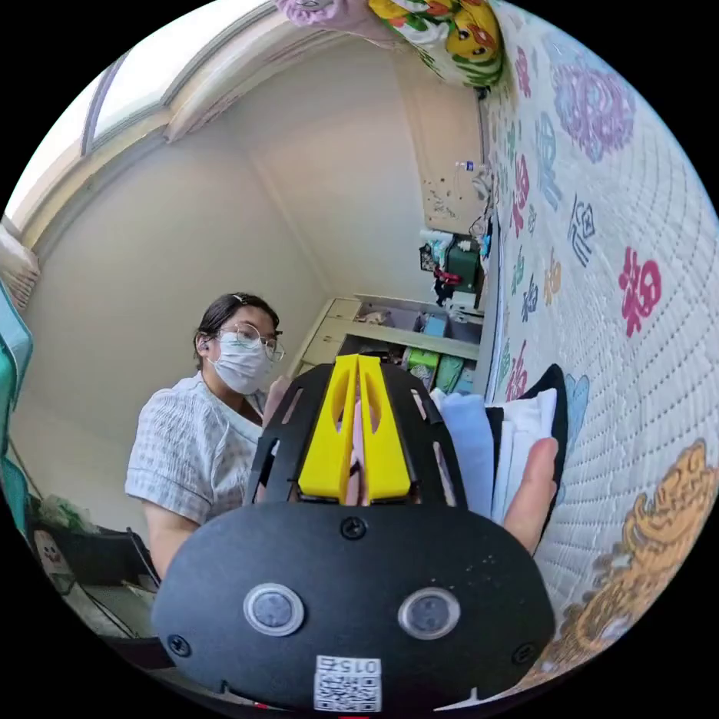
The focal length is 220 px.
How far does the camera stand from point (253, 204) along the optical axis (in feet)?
7.404

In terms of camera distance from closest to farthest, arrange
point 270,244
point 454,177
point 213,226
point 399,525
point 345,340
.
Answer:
point 399,525 < point 454,177 < point 213,226 < point 270,244 < point 345,340

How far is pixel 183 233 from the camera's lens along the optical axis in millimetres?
1681

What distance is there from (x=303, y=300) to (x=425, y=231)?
2305 millimetres

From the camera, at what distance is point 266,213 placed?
248.3cm

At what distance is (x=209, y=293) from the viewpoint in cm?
219.6

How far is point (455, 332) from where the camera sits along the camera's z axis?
3190mm

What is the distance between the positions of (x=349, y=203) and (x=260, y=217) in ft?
4.060

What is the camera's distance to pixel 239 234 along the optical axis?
7.451 ft

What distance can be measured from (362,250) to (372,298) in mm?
991

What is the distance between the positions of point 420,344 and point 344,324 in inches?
56.65

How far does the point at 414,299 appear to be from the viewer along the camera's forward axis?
332.6 centimetres

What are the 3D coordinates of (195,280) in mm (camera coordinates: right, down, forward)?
(-1894, -915, 1999)

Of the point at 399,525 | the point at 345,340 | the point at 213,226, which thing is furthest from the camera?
the point at 345,340

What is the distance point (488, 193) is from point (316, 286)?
3.187m

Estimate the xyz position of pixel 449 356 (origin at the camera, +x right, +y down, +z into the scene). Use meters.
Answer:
(1.275, -0.052, 2.921)

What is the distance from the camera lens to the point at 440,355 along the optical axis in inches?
118.62

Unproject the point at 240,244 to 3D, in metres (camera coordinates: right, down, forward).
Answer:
(-1.534, -1.489, 2.347)

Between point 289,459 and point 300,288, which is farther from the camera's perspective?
point 300,288

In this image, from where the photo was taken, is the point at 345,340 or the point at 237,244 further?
the point at 345,340

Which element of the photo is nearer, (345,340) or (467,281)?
(467,281)

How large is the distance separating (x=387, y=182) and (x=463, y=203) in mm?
834

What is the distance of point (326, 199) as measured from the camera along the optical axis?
2.321 meters
